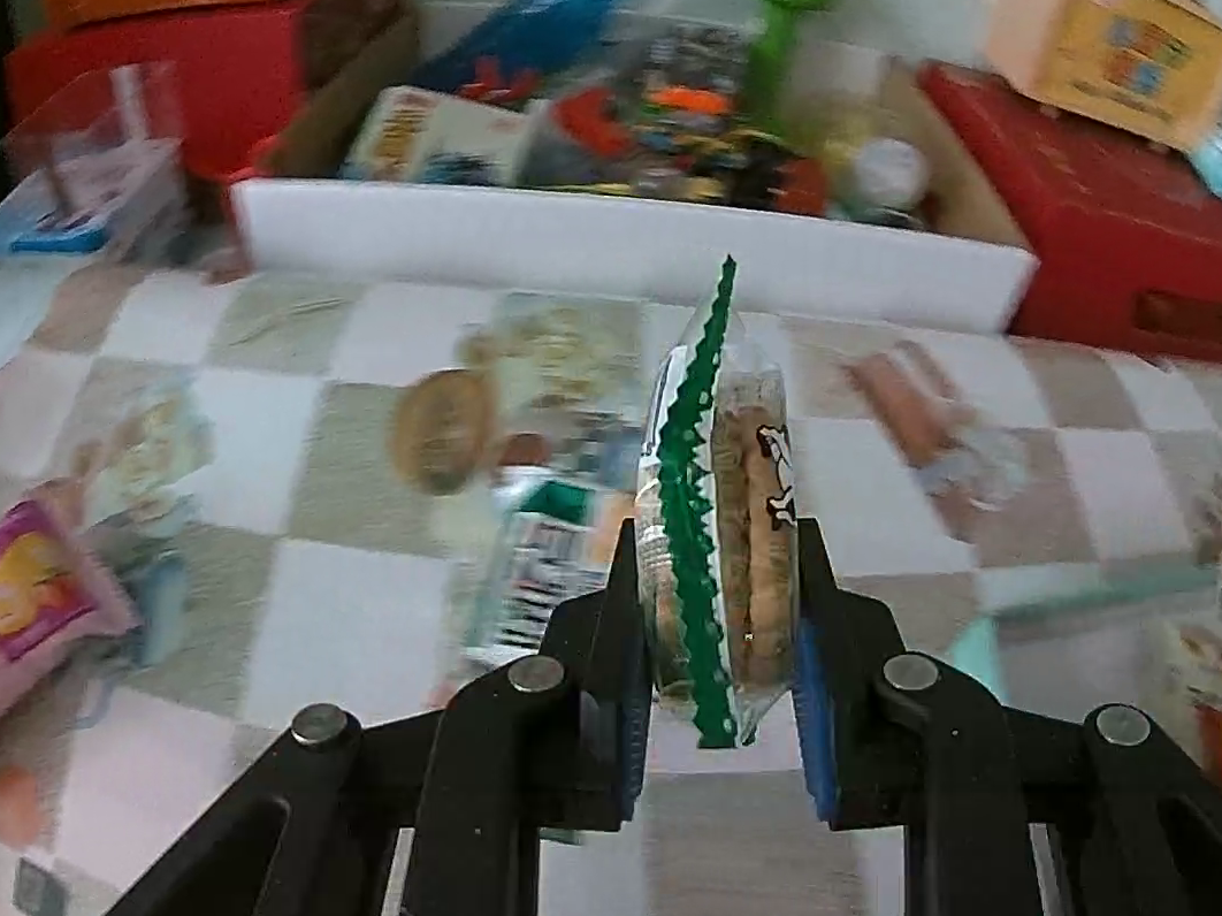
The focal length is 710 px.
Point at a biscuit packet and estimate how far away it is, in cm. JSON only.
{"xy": [717, 511], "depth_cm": 9.5}
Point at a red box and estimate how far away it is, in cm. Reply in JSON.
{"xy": [1146, 261], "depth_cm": 40.2}
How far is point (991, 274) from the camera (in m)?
0.34
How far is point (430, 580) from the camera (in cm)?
20.2
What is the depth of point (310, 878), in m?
0.04
